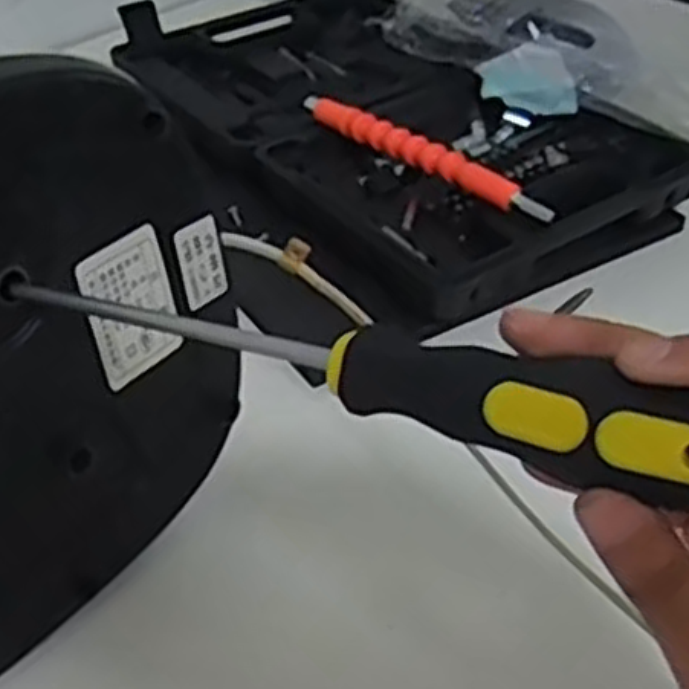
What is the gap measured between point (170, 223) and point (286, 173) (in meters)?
0.196

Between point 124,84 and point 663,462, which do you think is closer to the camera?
point 663,462

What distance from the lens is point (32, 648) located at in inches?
13.79

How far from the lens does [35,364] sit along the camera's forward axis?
1.044 ft

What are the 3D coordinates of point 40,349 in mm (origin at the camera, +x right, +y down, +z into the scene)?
(-96, 1, 318)

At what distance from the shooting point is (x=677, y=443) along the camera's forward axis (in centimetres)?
21.1

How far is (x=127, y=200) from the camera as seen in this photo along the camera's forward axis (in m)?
0.333

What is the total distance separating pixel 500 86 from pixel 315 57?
0.472 ft

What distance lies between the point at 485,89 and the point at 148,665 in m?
0.415

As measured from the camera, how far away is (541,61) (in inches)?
24.24

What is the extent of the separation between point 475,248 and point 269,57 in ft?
0.829

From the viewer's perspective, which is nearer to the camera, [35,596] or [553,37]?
[35,596]

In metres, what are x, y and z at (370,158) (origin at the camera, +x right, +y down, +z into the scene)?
(0.015, -0.106, 0.570)

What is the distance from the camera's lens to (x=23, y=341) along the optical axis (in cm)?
31.1

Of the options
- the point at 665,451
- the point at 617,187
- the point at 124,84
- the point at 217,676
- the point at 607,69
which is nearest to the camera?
the point at 665,451

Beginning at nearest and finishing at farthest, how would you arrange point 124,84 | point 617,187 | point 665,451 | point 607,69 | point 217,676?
point 665,451 → point 124,84 → point 217,676 → point 617,187 → point 607,69

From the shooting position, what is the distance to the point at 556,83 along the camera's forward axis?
60.4cm

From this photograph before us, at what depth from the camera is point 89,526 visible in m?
0.351

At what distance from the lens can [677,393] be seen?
0.697ft

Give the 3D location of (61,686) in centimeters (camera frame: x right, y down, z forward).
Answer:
(-9.7, 11.7, 34.7)

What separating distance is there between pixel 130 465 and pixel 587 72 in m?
0.392

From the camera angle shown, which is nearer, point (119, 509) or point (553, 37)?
point (119, 509)

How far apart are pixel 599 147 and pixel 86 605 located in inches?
15.34
